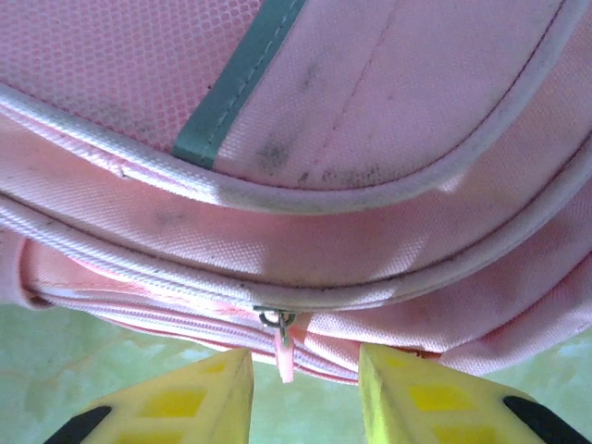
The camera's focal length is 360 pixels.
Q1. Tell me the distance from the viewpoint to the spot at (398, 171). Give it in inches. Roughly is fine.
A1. approximately 3 inches

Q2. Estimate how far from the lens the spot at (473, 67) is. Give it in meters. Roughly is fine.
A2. approximately 0.08 meters

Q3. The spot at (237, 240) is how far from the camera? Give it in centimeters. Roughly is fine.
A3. approximately 9 centimeters

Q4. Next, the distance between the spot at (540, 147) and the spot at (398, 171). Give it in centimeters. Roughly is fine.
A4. approximately 4 centimeters

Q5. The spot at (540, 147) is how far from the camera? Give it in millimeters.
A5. approximately 88 millimeters

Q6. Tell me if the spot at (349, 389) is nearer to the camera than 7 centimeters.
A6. no

